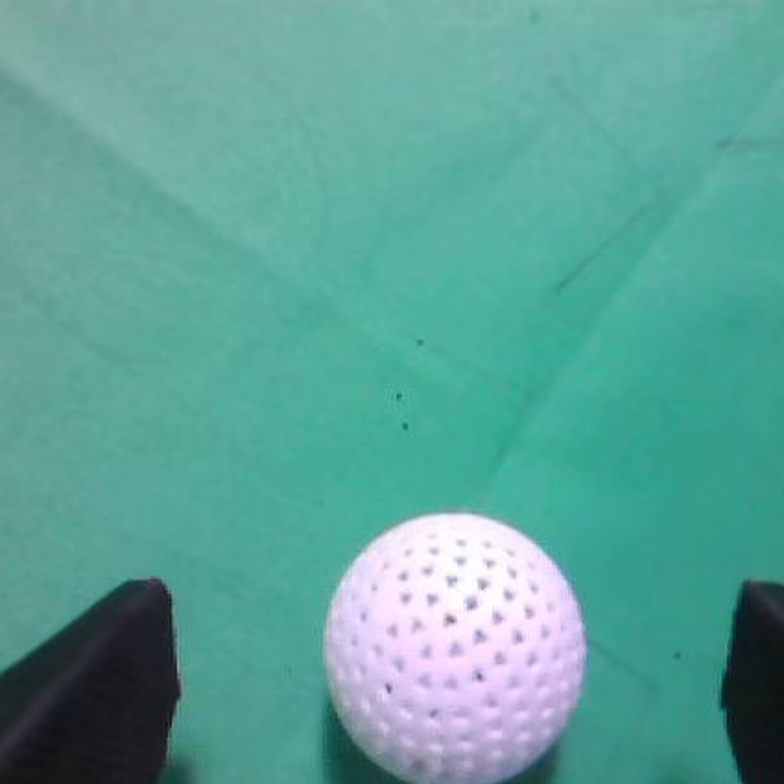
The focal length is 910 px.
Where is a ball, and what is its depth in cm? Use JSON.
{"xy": [458, 650], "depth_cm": 12.4}
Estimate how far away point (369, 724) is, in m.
0.126
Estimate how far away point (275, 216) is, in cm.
17.2
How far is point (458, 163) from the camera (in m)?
0.177
